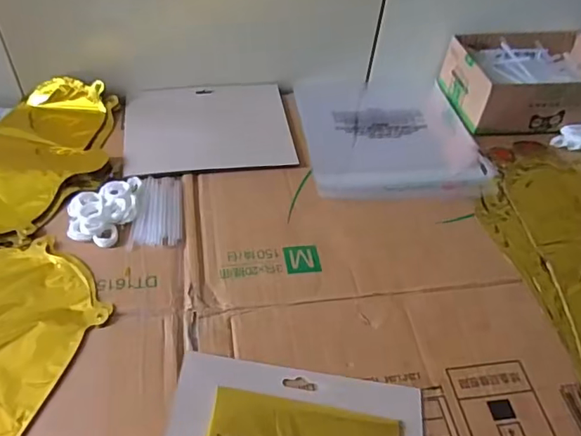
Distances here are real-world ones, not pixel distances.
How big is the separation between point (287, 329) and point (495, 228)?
25.3 centimetres

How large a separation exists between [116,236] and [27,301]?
101 mm

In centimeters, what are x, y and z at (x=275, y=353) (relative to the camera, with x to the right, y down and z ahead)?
(-1.3, 11.4, 43.3)

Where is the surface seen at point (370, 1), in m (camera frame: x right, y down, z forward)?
(0.113, -0.307, 0.737)

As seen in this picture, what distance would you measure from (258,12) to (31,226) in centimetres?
43.9

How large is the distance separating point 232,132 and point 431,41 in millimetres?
486

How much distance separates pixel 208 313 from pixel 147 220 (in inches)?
4.82

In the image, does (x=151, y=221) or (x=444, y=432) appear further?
(x=151, y=221)

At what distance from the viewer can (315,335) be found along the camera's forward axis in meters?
0.447

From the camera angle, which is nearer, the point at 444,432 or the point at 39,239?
the point at 444,432

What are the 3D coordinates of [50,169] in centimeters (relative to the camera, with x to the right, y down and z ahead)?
(-26.5, -5.3, 54.8)

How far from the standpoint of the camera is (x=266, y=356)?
0.430 meters

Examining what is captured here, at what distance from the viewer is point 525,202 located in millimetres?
572

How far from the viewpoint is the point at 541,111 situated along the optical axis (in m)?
0.645

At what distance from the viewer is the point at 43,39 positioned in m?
0.614

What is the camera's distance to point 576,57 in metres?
0.713

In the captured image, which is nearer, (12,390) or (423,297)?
(12,390)

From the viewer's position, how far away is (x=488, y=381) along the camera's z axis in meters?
0.435

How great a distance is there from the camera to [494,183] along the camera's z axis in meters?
0.592

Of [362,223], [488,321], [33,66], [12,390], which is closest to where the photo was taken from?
[12,390]

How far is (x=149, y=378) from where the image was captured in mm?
409

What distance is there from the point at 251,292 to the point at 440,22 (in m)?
0.681

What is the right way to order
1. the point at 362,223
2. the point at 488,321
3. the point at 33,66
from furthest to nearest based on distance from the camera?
the point at 33,66, the point at 362,223, the point at 488,321
